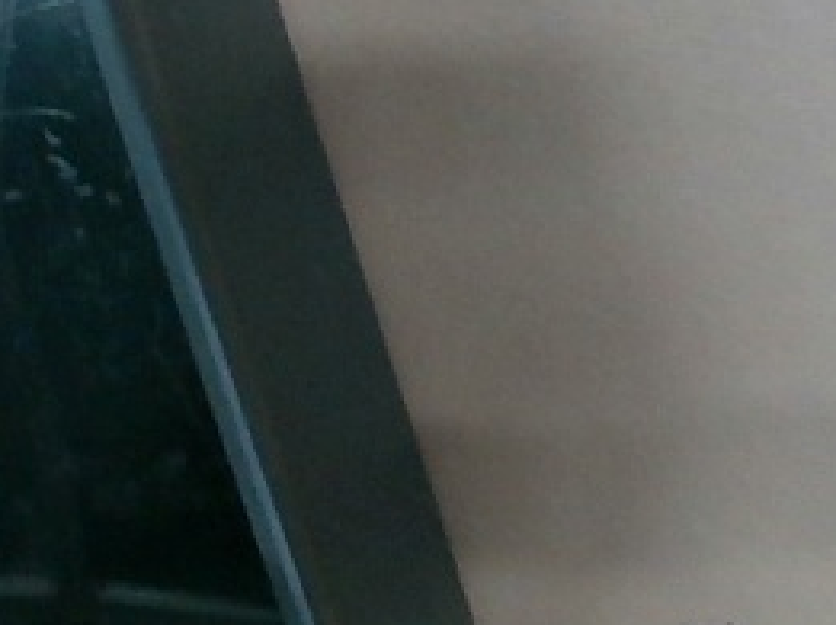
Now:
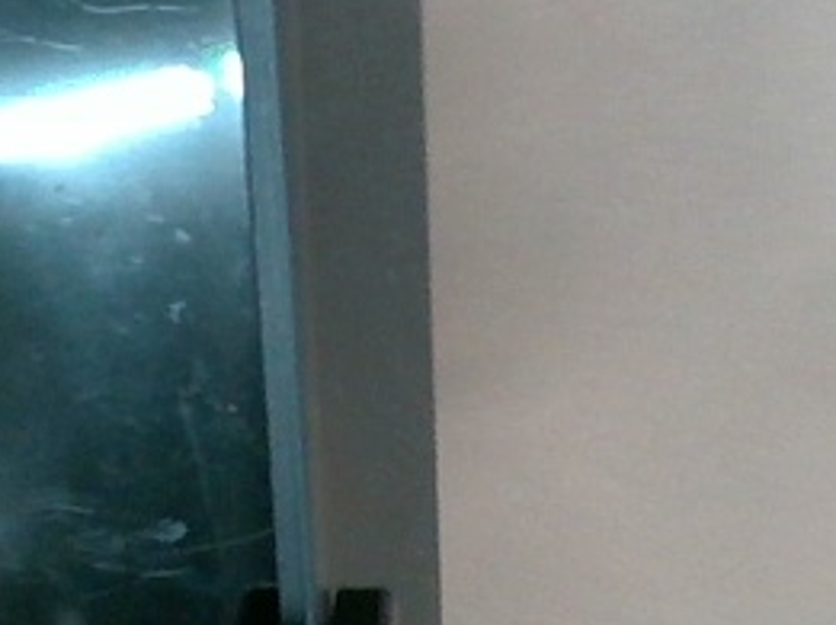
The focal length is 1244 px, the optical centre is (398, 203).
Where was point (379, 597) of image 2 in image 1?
on the gripper
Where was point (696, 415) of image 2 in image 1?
[807, 452]
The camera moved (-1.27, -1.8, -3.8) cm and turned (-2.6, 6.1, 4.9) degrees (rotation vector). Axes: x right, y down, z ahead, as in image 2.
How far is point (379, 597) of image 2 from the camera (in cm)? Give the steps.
In image 1: it moves with the camera, so can't triangulate
Depth by eye ≈ 15.5 cm
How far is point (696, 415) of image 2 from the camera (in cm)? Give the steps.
In image 1: (807, 452)
Lens distortion: small
With the camera's turn undone = (807, 452) rotated by (2.6, -6.1, -4.9) degrees = (679, 359)
Parallax in y = 359 − 415 = -56 px
Pixels from centre = 359 − 203 = 156 px
Depth = (focal length × move down − pixels from centre × move ahead) ÷ parallax = (1244 × (-1.8) − 156 × (-3.8)) ÷ (-56) = (-2239.2 − (-592.8)) ÷ (-56) = -1646.4 ÷ (-56) = 29.4 cm
